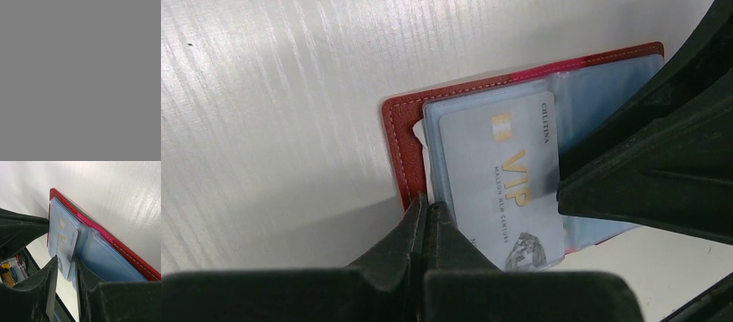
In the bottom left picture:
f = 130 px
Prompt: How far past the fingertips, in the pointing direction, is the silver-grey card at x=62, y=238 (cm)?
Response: 2 centimeters

